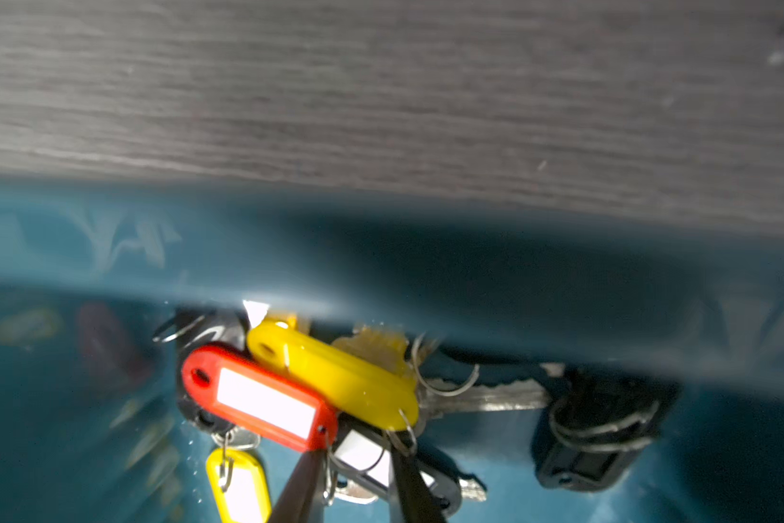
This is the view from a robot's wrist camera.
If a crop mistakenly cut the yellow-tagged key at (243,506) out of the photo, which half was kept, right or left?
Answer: Right
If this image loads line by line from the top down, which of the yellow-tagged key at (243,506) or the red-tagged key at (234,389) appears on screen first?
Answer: The red-tagged key
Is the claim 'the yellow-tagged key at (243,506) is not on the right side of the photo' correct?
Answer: Yes
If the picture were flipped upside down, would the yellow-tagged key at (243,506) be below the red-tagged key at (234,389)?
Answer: No
